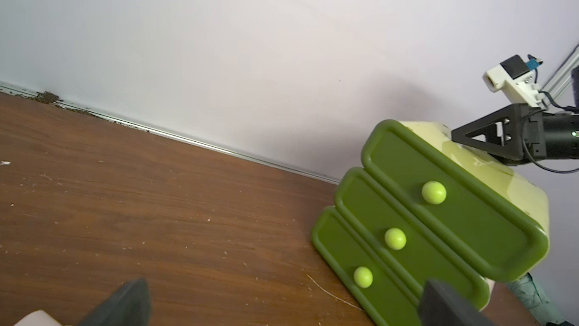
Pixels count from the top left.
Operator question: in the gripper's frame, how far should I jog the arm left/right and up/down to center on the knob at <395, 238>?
142 mm to the right; 181 mm down
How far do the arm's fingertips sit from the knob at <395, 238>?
About 296 mm
